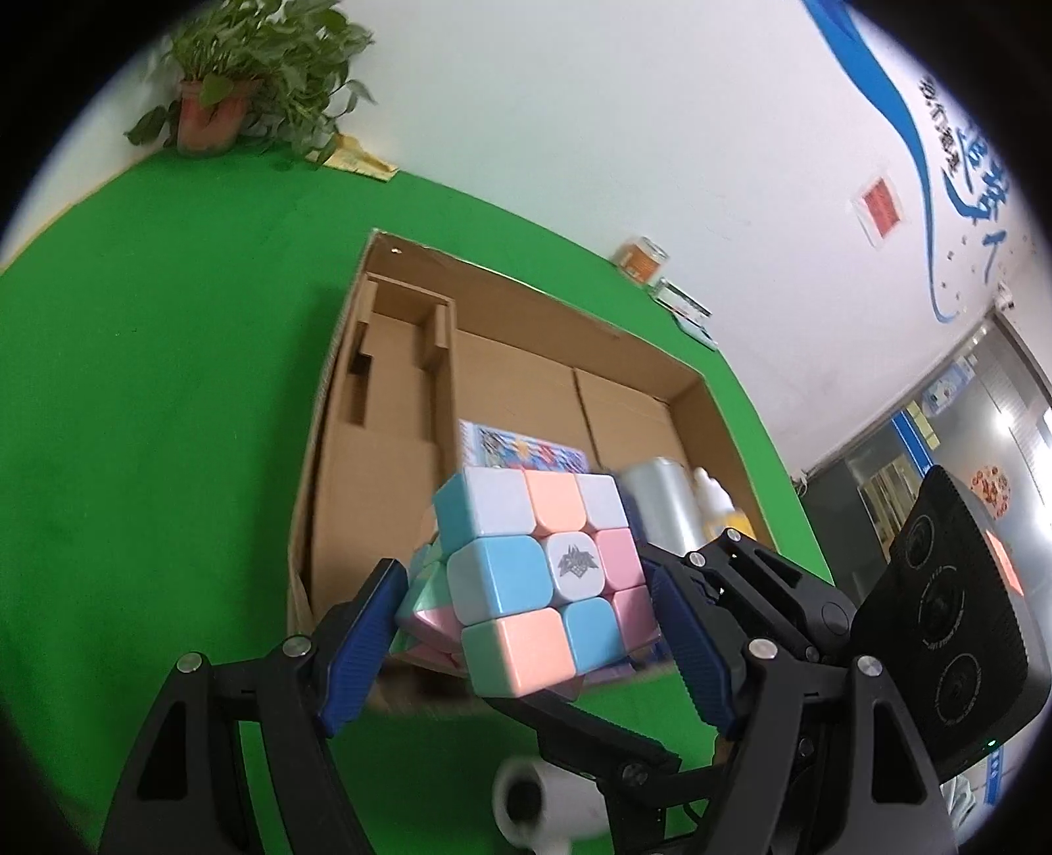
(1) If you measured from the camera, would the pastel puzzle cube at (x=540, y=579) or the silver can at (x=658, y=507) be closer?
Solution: pastel puzzle cube
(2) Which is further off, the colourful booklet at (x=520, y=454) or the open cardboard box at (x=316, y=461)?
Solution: colourful booklet
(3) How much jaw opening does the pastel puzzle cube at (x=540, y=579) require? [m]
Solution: 0.026
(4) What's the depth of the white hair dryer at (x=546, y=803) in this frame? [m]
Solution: 0.159
